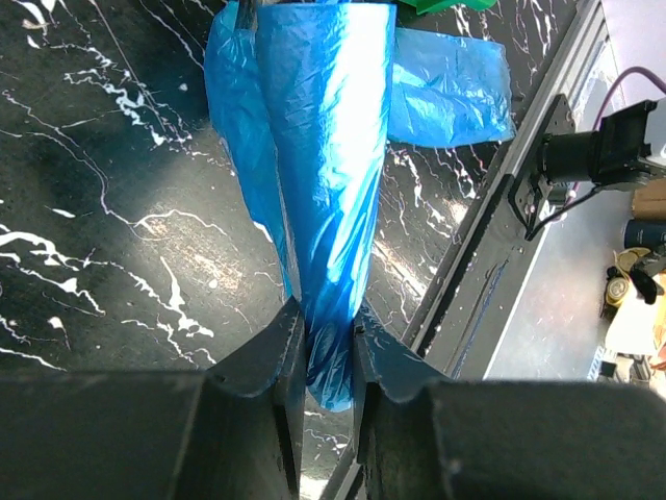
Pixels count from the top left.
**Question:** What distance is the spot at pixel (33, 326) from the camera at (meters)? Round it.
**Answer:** 0.21 m

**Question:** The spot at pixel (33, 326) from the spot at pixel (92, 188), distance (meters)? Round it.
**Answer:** 0.08 m

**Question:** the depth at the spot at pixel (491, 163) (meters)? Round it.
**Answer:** 0.48 m

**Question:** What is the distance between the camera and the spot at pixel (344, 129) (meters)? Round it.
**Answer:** 0.09 m

